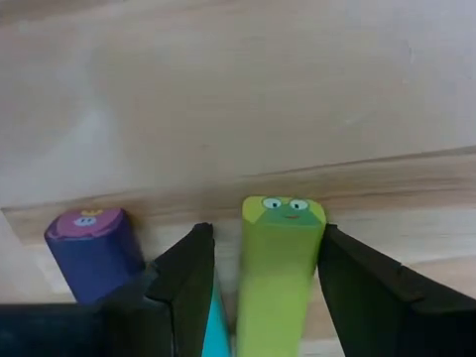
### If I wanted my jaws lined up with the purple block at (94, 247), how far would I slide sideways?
0.055 meters left.

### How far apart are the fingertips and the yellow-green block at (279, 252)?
Approximately 0.013 meters.

